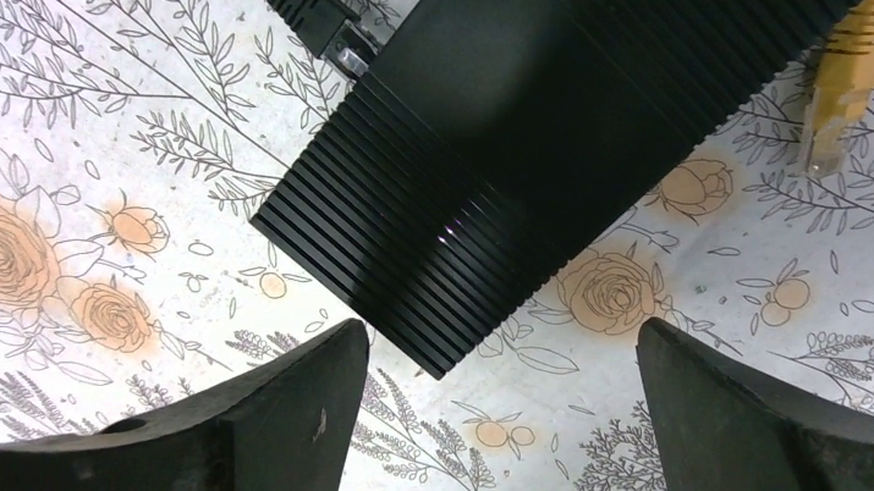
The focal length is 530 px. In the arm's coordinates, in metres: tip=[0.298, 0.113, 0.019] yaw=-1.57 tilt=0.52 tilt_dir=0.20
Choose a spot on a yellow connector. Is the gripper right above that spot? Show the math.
Yellow connector: at (851, 62)
Where the gripper would land: (509, 303)
Gap right in the picture ≈ 0.080 m
Gap up in the picture ≈ 0.070 m
Picture right, in the arm's axes = (cos(yaw), sin(yaw)) = (cos(-1.57), sin(-1.57)) = (0.001, -1.000)
Picture up, in the arm's axes = (-sin(yaw), cos(yaw)) = (1.000, 0.001)
Move = gap right × picture right + gap up × picture up = 0.080 × (0.001, -1.000) + 0.070 × (1.000, 0.001) = (0.070, -0.080) m
Goal = tip + move = (0.298, 0.113) + (0.070, -0.080) = (0.368, 0.033) m
Distance to move = √(0.070² + (-0.080)²) = 0.106 m
Lined up (within 0.02 m)? 0.106 ≥ 0.02, so no
